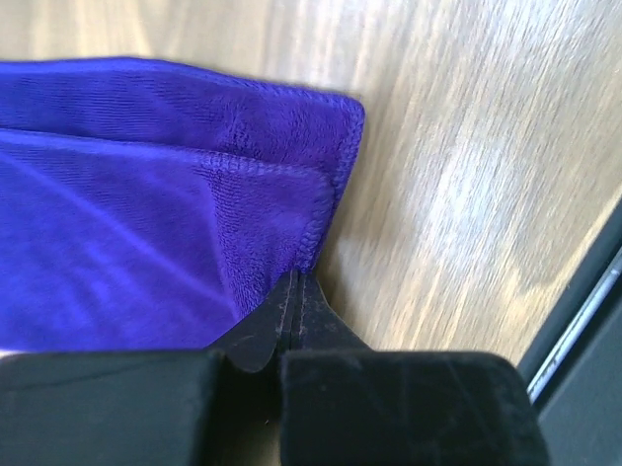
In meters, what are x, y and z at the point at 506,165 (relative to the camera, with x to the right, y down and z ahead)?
(0.073, -0.025, 0.143)

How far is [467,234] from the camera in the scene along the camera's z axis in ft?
0.514

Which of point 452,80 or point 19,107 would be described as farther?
point 19,107

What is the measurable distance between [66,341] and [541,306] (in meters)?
0.250

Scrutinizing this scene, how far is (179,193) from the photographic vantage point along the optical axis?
17.2cm

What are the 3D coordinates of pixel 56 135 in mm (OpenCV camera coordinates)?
(-114, -44, 173)

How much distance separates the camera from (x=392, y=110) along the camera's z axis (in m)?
0.144

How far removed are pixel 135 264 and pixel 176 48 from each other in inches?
4.07

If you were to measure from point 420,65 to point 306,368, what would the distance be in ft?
0.429

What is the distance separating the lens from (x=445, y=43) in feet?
0.433

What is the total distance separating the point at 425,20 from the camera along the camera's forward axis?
13.1cm

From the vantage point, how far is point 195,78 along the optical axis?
151mm

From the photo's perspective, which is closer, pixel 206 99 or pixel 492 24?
pixel 492 24

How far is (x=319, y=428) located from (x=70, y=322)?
23.4 cm

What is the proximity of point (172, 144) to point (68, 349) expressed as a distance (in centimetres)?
14.6

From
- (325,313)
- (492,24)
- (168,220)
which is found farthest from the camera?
(168,220)

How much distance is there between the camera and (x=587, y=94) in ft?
0.422

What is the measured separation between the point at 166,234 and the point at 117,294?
52mm

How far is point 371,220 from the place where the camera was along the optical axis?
0.163m

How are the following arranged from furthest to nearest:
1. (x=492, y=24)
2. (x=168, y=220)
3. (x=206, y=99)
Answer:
(x=168, y=220) > (x=206, y=99) > (x=492, y=24)

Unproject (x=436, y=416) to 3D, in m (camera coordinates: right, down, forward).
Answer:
(0.010, 0.015, 0.030)

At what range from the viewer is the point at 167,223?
0.589 feet

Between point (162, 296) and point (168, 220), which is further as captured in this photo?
point (162, 296)
